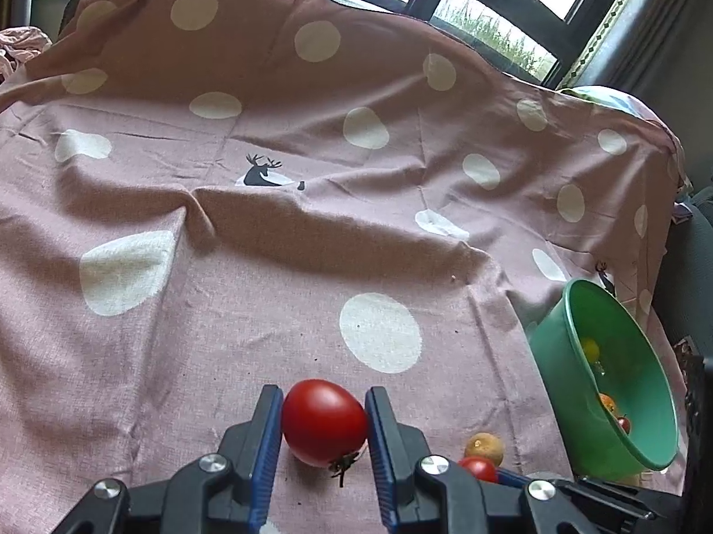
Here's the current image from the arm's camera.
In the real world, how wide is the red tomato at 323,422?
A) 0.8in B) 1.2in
B

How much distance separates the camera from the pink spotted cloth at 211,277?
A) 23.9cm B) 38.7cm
A

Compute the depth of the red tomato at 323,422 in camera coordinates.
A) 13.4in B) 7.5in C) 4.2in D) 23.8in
C

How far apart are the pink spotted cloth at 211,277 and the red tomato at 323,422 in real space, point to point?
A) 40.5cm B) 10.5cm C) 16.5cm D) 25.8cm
C

